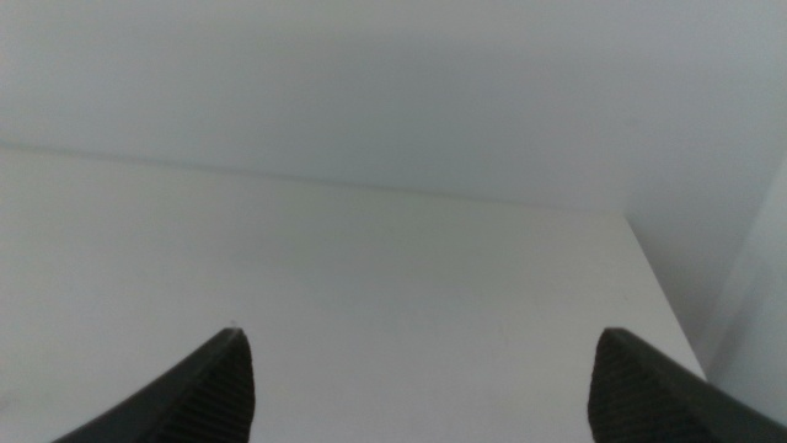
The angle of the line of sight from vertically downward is 61 degrees.
